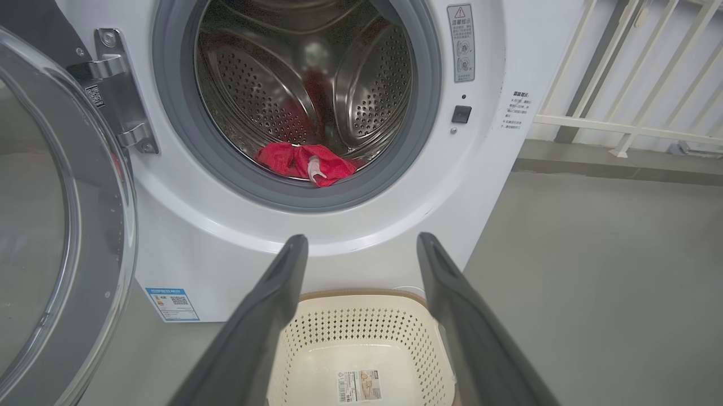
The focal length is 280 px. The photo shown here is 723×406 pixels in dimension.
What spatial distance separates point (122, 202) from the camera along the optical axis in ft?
0.716

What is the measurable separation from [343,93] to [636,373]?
0.917 m

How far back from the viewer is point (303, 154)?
0.499 meters

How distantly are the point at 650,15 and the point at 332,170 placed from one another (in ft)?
5.385

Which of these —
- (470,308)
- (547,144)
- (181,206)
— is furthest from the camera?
(547,144)

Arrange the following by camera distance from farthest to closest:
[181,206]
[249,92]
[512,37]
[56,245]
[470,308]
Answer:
[249,92] → [181,206] → [512,37] → [56,245] → [470,308]

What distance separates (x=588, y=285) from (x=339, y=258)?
759 millimetres

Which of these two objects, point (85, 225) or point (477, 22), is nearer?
point (85, 225)

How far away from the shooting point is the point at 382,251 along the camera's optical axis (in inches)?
19.30

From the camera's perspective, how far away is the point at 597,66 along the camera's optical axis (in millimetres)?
1253

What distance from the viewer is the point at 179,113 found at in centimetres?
33.2

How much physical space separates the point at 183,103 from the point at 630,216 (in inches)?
60.04

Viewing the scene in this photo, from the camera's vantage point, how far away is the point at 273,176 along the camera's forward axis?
45.6cm

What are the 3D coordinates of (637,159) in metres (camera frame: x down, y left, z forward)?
(-0.207, -1.440, 1.377)

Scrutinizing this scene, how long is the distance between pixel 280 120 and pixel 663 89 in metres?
1.805

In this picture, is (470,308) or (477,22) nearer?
(470,308)

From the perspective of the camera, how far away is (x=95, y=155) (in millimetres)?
206

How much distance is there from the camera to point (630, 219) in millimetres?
1065

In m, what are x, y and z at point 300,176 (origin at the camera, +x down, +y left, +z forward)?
(-0.040, 0.107, 0.491)

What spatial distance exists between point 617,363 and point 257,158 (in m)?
0.874

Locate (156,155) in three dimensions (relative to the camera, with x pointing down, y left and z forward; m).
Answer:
(-0.057, 0.272, 0.360)

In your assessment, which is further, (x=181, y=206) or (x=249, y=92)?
(x=249, y=92)

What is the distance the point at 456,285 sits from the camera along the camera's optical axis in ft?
0.263
